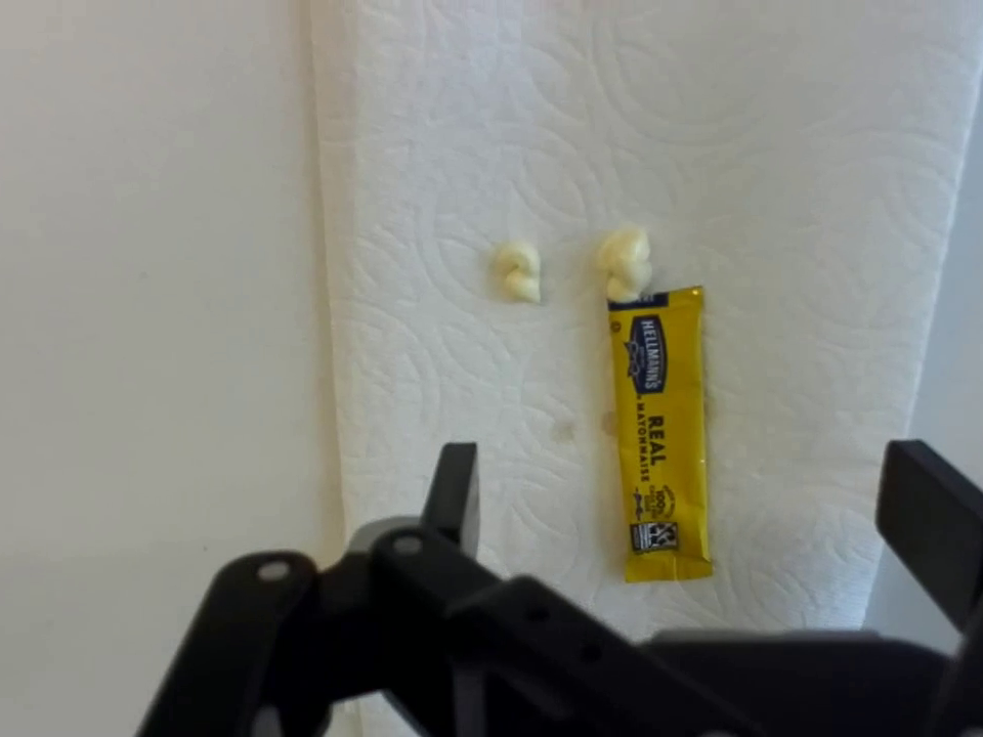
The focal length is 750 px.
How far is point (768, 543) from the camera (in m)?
0.25
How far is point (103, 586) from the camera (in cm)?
28.0
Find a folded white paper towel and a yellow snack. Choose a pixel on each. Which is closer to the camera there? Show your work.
Folded white paper towel: at (456, 154), depth ≈ 21.8 cm
Yellow snack: at (663, 439), depth ≈ 24.1 cm
Comparison: 21.8 < 24.1
Closer to the camera: folded white paper towel
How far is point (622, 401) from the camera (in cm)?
23.8
